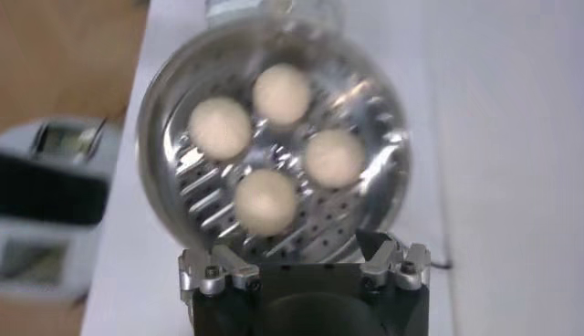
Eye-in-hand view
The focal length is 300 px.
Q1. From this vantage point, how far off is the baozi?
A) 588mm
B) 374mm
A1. B

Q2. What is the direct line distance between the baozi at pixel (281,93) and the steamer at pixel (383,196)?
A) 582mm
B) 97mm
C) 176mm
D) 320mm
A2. C

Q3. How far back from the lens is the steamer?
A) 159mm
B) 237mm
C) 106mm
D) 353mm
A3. D

